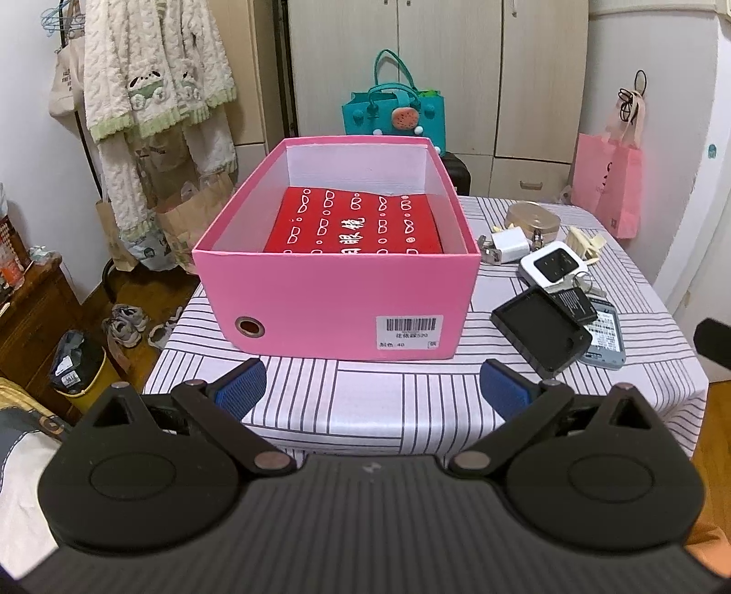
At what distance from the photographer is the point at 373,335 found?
25.3cm

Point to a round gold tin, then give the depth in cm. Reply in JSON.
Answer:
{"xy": [532, 219], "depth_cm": 43.0}

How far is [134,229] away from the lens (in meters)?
0.862

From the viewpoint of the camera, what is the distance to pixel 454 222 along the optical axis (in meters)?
0.281

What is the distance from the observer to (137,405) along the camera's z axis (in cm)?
7.1

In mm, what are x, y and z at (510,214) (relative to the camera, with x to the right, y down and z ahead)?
(198, -97, 443)

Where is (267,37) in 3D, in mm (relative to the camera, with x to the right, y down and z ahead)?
(-386, -933, 1003)

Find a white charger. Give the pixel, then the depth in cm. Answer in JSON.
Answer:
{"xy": [510, 241], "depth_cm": 37.7}

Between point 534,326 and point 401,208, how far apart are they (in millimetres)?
228

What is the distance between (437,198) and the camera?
361mm

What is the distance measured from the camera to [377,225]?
0.405m

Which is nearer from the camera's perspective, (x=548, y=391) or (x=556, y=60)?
(x=548, y=391)

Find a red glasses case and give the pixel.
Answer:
[357,224]

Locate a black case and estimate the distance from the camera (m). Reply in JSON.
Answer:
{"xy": [541, 331], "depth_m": 0.272}

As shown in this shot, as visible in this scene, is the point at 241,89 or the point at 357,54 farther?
the point at 241,89

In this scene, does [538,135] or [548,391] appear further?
[538,135]

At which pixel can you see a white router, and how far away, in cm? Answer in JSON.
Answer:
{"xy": [553, 267], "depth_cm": 34.6}

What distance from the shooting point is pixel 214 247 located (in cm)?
24.4

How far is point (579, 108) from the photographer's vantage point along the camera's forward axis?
0.974 meters

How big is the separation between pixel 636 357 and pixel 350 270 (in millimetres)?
300

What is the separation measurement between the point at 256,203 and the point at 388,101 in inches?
28.11

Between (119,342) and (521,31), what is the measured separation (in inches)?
73.65

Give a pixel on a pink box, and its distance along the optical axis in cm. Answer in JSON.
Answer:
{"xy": [338, 301], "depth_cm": 23.2}
